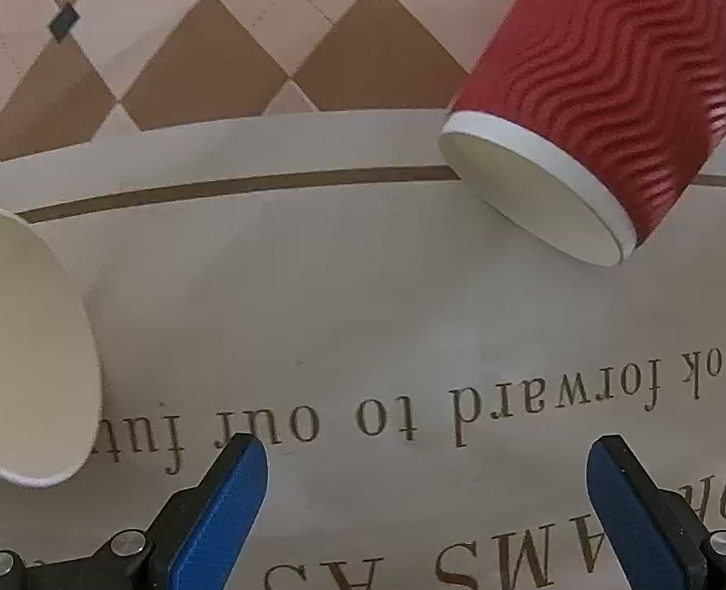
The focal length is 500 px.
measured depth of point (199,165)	14.6 cm.
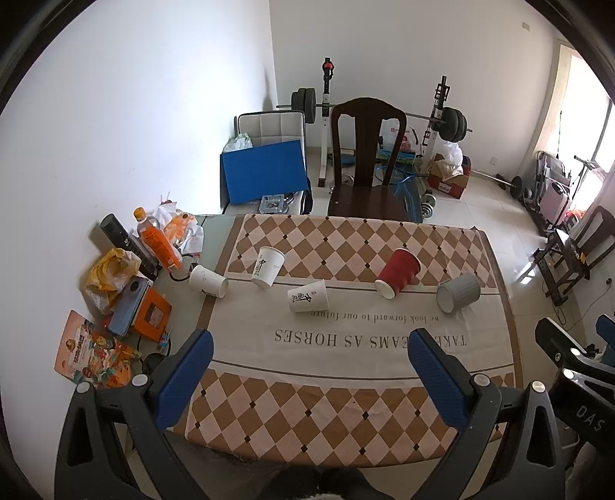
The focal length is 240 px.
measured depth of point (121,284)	44.5 cm.
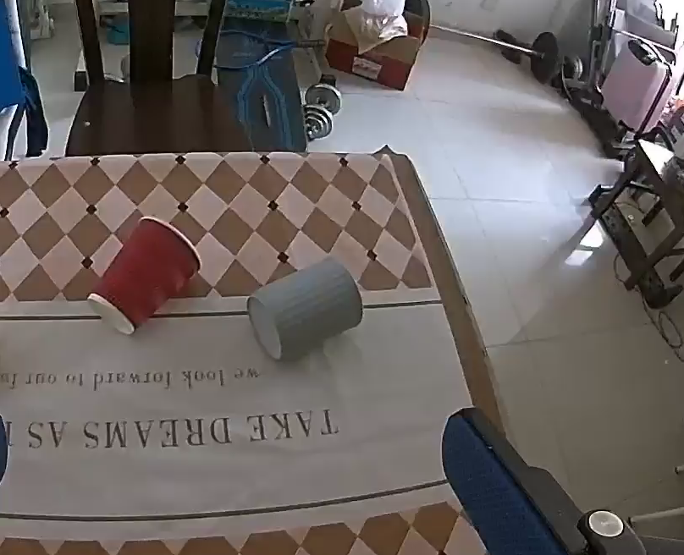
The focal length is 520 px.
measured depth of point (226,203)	66.2 cm.
